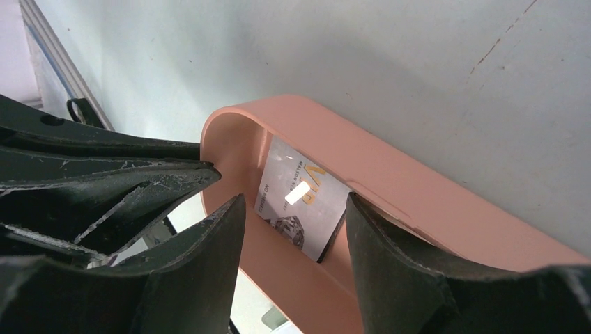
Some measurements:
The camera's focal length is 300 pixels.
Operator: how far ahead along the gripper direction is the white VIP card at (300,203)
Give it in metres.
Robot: 0.010 metres.
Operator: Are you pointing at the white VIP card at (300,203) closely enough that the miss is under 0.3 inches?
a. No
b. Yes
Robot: a. No
